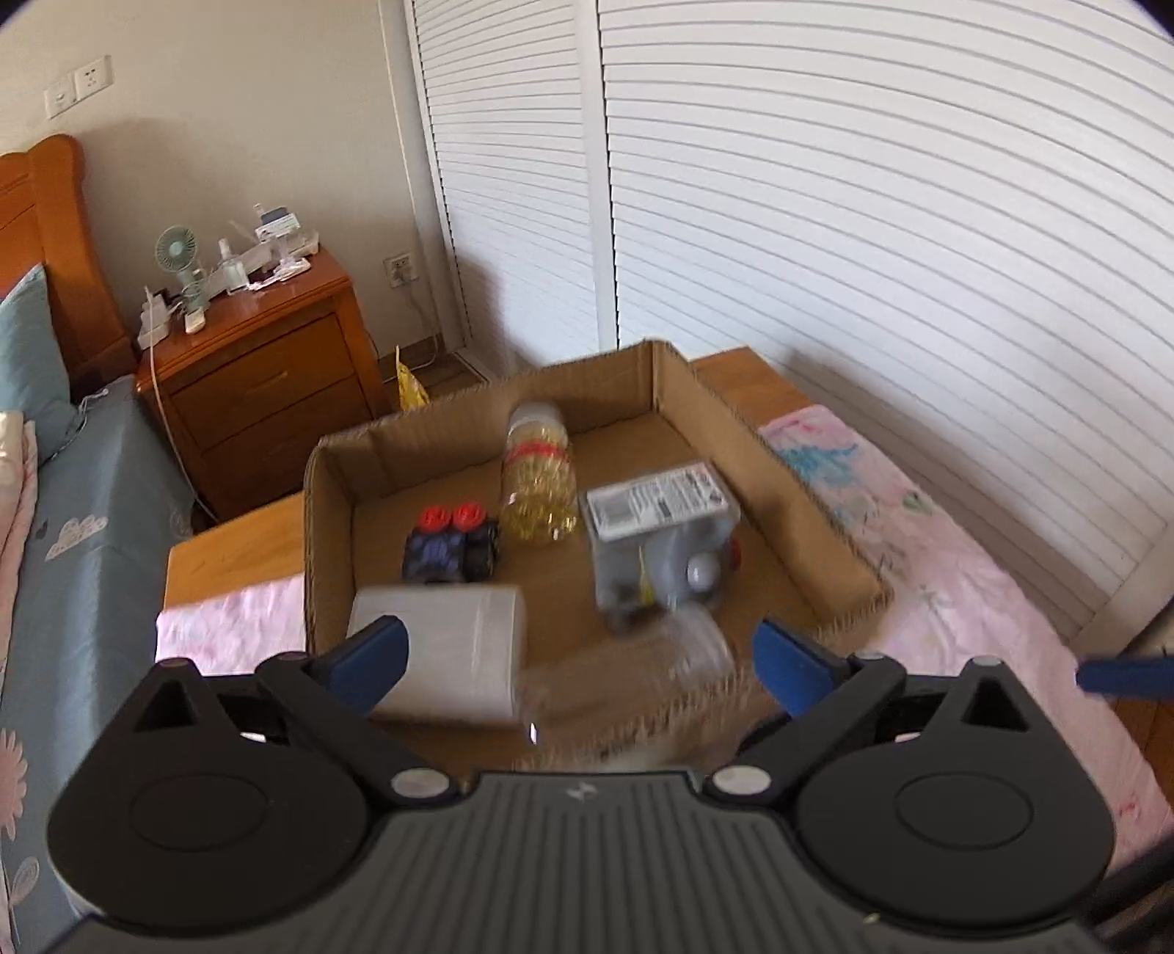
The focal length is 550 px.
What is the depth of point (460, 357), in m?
1.561
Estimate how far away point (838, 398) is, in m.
0.521
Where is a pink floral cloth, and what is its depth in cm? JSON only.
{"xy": [955, 607], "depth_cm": 26.9}
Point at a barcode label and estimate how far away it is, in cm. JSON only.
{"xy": [679, 494], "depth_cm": 32.0}
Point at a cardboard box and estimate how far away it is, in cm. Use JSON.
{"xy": [637, 412], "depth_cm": 40.5}
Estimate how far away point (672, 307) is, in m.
0.680
